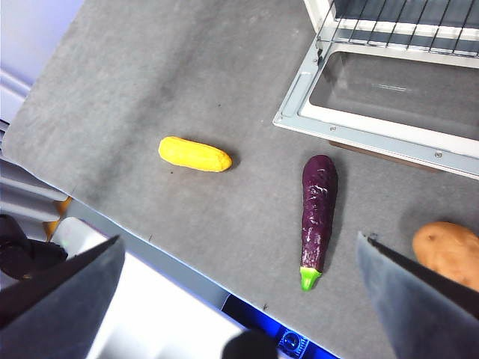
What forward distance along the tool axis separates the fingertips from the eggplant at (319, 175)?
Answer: 0.276 metres
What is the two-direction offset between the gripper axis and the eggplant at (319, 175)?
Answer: Right: 0.093 metres / down: 0.076 metres
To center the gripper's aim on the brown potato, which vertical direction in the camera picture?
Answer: Down
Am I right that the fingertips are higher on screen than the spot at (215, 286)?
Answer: Yes
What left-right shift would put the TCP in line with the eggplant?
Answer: Right: 0.093 metres
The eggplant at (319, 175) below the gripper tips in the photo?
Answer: No
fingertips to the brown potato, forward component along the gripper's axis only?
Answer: 0.164 metres
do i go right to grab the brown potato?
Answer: Yes
